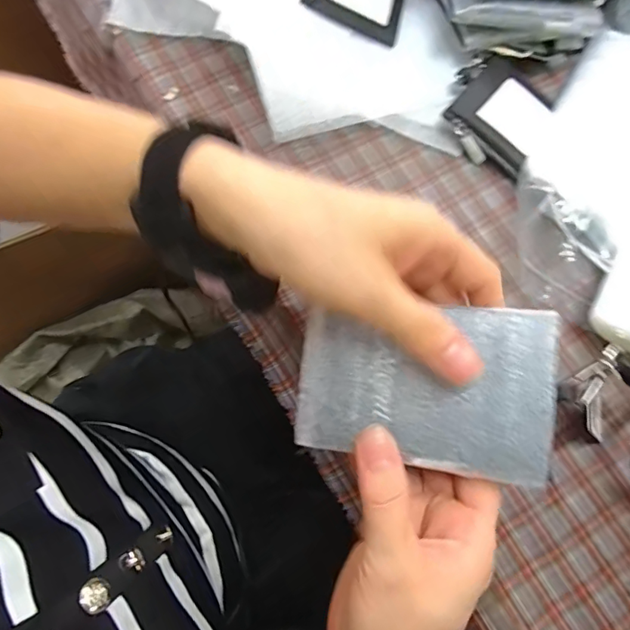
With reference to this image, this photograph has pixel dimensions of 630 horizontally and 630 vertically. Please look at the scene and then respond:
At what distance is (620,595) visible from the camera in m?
0.260

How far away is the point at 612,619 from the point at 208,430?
360 millimetres

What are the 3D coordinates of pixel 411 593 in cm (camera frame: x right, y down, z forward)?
(4.1, 11.7, 19.4)

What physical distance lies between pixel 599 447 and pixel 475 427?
12.7cm

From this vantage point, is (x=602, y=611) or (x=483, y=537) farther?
(x=602, y=611)

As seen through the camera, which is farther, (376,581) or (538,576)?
(538,576)

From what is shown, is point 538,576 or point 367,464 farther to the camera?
point 538,576

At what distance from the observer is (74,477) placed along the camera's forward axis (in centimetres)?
25.7

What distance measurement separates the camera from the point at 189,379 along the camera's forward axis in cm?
48.0

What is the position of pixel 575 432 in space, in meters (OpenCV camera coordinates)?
(0.160, 0.072, 0.285)

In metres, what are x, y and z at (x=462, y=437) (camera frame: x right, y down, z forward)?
(0.068, 0.056, 0.213)

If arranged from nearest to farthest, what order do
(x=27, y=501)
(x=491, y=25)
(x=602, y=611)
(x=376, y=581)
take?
(x=376, y=581)
(x=27, y=501)
(x=602, y=611)
(x=491, y=25)

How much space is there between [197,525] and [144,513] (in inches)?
5.16

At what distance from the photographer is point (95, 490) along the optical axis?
0.263 metres

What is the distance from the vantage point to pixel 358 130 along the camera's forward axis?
339mm

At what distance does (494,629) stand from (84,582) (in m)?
0.216

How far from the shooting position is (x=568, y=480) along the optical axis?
27.8 centimetres

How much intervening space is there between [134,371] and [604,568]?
1.378 feet

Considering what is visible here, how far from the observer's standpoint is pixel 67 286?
2.069 feet

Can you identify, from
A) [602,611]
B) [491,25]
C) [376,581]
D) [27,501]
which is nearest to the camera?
[376,581]

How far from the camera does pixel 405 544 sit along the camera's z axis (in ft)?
0.654

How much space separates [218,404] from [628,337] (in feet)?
1.192

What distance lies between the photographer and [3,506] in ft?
0.712
